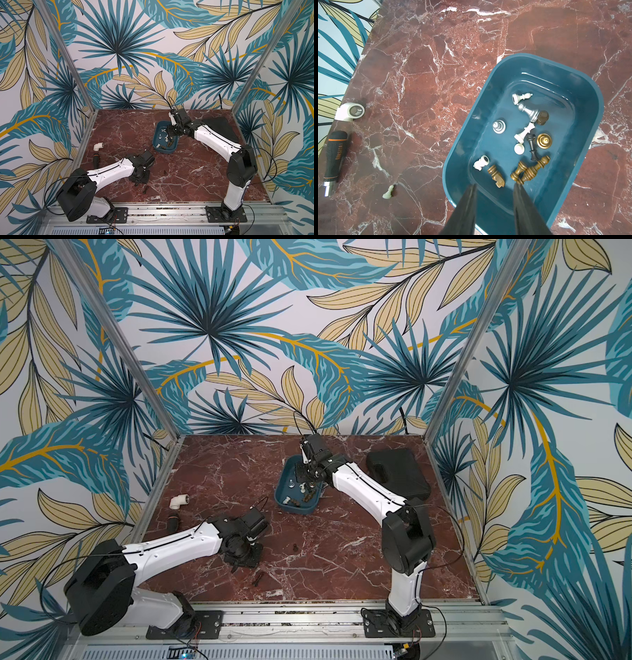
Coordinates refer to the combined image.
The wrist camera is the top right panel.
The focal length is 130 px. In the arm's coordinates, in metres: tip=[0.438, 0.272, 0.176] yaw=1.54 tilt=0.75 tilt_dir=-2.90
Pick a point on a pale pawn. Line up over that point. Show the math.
Pale pawn: pixel (387, 196)
Going straight down, the gripper lands at: (514, 168)
Error right in the picture ≈ -0.281 m
Error up in the picture ≈ -0.065 m
Picture right, in the arm's axes = (cos(yaw), sin(yaw)) = (cos(1.54), sin(1.54)) = (0.031, 1.000)
Picture up, in the arm's axes = (-sin(yaw), cos(yaw)) = (-1.000, 0.031)
Move = error right * picture right + error up * picture up = -0.281 * (0.031, 1.000) + (-0.065) * (-1.000, 0.031) = (0.056, -0.283) m
Target = tip + move = (0.438, 0.272) + (0.056, -0.283) = (0.494, -0.011) m
Distance to move = sqrt(0.056^2 + (-0.283)^2) = 0.288 m
Already lined up (within 0.02 m)? 0.288 >= 0.02, so no
